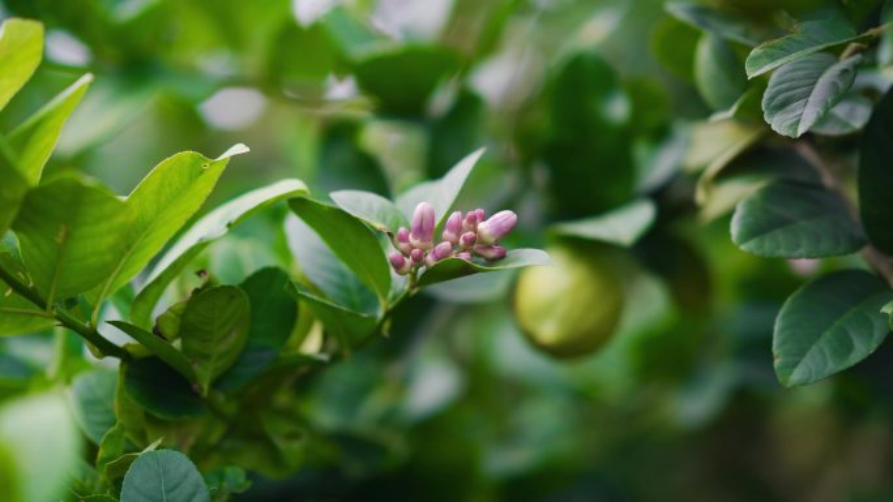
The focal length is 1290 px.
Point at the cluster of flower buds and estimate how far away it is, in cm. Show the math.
Pixel: (452, 237)
Endpoints: (388, 256), (517, 221)
Apparent size = √((517 − 388)² + (256 − 221)²) = 134 px
Actual size ≈ 4.6 cm
Depth = focal length × actual size / apparent size = 1290 × 4.6 / 134 = 44.3 cm
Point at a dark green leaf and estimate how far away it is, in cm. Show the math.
Pixel: (795, 223)
Endpoints: (733, 218), (861, 231)
Apparent size = √((861 − 733)² + (231 − 218)²) = 129 px
Actual size ≈ 4.8 cm
Depth = focal length × actual size / apparent size = 1290 × 4.8 / 129 = 48.0 cm
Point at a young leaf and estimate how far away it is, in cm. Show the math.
Pixel: (204, 240)
Endpoints: (131, 307), (299, 180)
Apparent size = √((299 − 131)² + (307 − 180)²) = 211 px
Actual size ≈ 7.4 cm
Depth = focal length × actual size / apparent size = 1290 × 7.4 / 211 = 45.2 cm
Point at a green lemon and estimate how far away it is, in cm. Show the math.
Pixel: (569, 301)
Endpoints: (538, 347), (603, 251)
Apparent size = √((603 − 538)² + (347 − 251)²) = 116 px
Actual size ≈ 5.2 cm
Depth = focal length × actual size / apparent size = 1290 × 5.2 / 116 = 57.8 cm
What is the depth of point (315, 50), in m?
0.686
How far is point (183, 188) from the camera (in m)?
0.440
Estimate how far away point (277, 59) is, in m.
0.691
